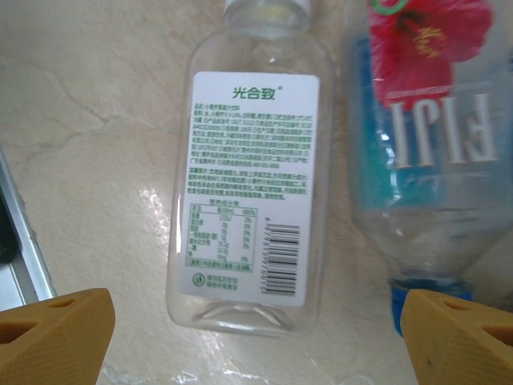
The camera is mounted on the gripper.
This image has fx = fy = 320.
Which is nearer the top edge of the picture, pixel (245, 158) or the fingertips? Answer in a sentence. Pixel (245, 158) is closer to the top edge than the fingertips.
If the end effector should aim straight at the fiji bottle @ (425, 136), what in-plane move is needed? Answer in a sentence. The alignment correction needed for the fiji bottle @ (425, 136) in the gripper frame is 5.9 cm to the right and 4.0 cm up.
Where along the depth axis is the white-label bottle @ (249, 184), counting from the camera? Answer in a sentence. The picture puts the white-label bottle @ (249, 184) at a depth of 12.8 cm.
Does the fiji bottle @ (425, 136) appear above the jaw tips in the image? Yes.
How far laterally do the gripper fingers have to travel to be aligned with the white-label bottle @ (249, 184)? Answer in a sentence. Seen from the wrist camera, the white-label bottle @ (249, 184) is offset from the fingertips by 0.3 cm to the left.
